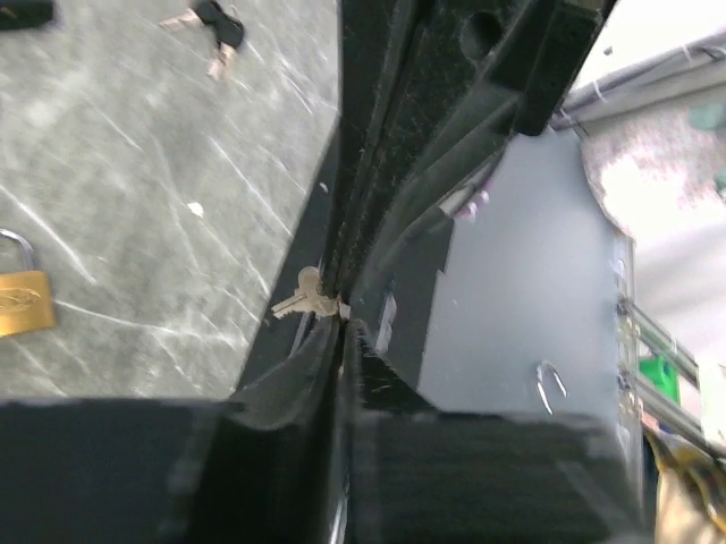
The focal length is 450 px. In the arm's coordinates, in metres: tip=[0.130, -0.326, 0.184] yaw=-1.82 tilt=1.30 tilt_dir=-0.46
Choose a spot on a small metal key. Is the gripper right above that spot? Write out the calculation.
Small metal key: pixel (306, 300)
Going straight down, the gripper lands at: (187, 374)
Offset right in the picture ≈ -0.016 m (measured parallel to the ground, though from here the point appears right of the landing spot)
Offset up in the picture ≈ 0.005 m
Picture right, in the arm's axes = (cos(yaw), sin(yaw)) = (cos(-1.82), sin(-1.82)) = (-0.247, -0.969)
Picture up, in the arm's axes = (-sin(yaw), cos(yaw)) = (0.969, -0.247)
Move = offset right × picture right + offset up × picture up = -0.016 × (-0.247, -0.969) + 0.005 × (0.969, -0.247) = (0.009, 0.014) m
Goal = tip + move = (0.130, -0.326) + (0.009, 0.014) = (0.139, -0.312) m
Distance to move = √(0.009² + 0.014²) = 0.017 m
Lined up (within 0.02 m)? 0.017 < 0.02, so yes
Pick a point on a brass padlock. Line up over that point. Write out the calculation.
Brass padlock: pixel (26, 299)
Going straight down, the gripper lands at: (187, 374)
Offset right in the picture ≈ -0.090 m
Offset up in the picture ≈ 0.029 m
Picture right, in the arm's axes = (cos(yaw), sin(yaw)) = (cos(-1.82), sin(-1.82)) = (-0.247, -0.969)
Picture up, in the arm's axes = (-sin(yaw), cos(yaw)) = (0.969, -0.247)
Move = offset right × picture right + offset up × picture up = -0.090 × (-0.247, -0.969) + 0.029 × (0.969, -0.247) = (0.050, 0.080) m
Goal = tip + move = (0.130, -0.326) + (0.050, 0.080) = (0.180, -0.246) m
Distance to move = √(0.050² + 0.080²) = 0.094 m
Lined up to begin with (within 0.02 m)? 0.094 ≥ 0.02, so no
